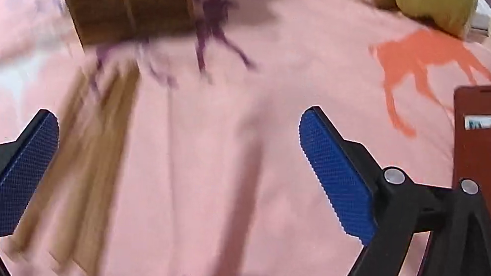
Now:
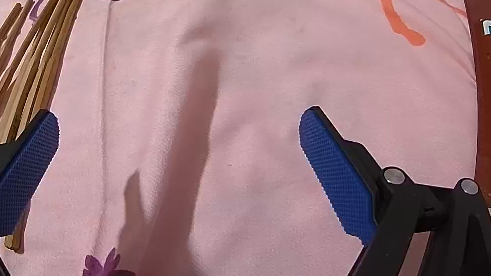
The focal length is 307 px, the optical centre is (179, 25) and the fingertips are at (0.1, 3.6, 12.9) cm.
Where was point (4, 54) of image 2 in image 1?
[70, 117]
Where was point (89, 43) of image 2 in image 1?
[153, 119]
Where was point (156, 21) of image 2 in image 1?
[212, 109]
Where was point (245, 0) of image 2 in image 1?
[283, 98]
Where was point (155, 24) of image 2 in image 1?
[211, 111]
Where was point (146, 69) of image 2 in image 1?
[206, 148]
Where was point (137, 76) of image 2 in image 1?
[198, 153]
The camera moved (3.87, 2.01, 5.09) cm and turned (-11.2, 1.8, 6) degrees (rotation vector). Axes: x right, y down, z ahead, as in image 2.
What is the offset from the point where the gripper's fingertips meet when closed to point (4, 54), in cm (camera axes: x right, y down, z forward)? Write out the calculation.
Match in image 1: (70, 117)
Lens distortion: too large to triangulate
Depth ≈ 22.3 cm
Right of the camera ≈ -14.4 cm
Down from the camera ≈ 2.4 cm
Offset = (right, down, depth) − fingertips = (-14.4, 2.4, 22.3) − (0.1, 3.6, 12.9) = (-14.5, -1.2, 9.4) cm
Would the fingertips close on that exact spot? no
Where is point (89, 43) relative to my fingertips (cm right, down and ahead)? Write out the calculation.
Match in image 1: (153, 119)
Lens distortion: small
With the camera's turn undone = (153, 119) rotated by (11.2, -1.8, -6) degrees = (151, 59)
Disparity in x = 151 − 89 = 62 px
Pixels from centre = 151 − 179 = -28 px
Depth = (focal length × move right − pixels from centre × move ahead) ÷ disparity = (307 × 3.87 − (-28) × 5.09) ÷ 62 = (1188.09 − (-142.52)) ÷ 62 = 1330.61 ÷ 62 = 21.5 cm
Right of the camera ≈ -6.5 cm
Down from the camera ≈ 1.3 cm
Offset = (right, down, depth) − fingertips = (-6.5, 1.3, 21.5) − (0.1, 3.6, 12.9) = (-6.6, -2.3, 8.6) cm
Would the fingertips close on that exact spot? no
